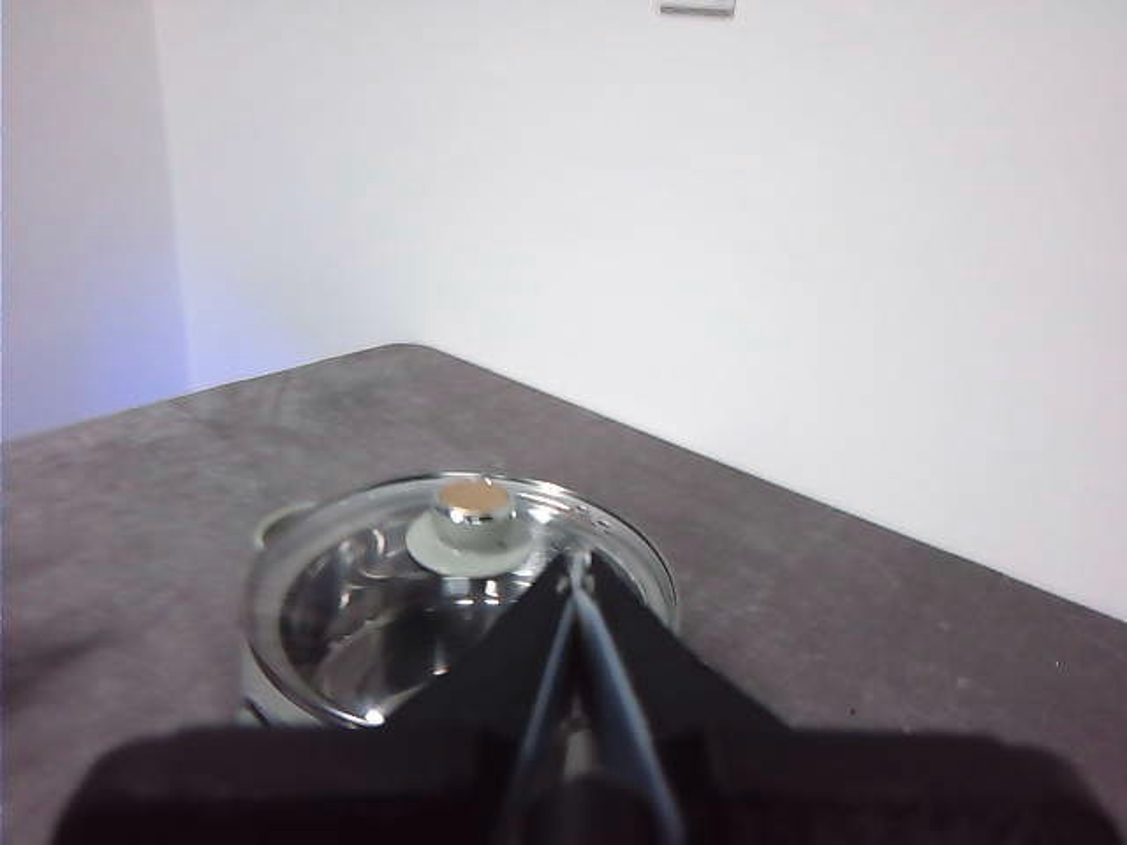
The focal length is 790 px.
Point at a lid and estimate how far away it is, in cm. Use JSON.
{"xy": [381, 590], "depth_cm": 53.6}
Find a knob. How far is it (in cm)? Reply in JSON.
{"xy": [474, 514], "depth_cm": 41.1}
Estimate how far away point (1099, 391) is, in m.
0.683
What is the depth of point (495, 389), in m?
1.049
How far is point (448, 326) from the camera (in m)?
1.117
